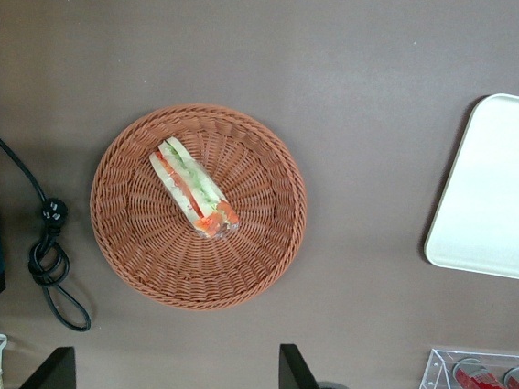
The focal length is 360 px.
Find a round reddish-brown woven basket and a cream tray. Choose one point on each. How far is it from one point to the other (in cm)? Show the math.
Round reddish-brown woven basket: pixel (130, 253), depth ≈ 52.2 cm
Cream tray: pixel (482, 198), depth ≈ 53.6 cm
Difference in the image plane ≈ 53.7 cm
Depth difference = 53.6 − 52.2 = 1.4 cm
Distance = √(difference in the image plane² + depth difference²) = √(53.7² + 1.4²) = 53.7 cm
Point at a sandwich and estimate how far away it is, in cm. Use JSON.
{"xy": [194, 189], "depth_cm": 42.4}
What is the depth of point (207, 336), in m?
0.599
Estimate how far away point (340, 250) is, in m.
0.560
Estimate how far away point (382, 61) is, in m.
0.485
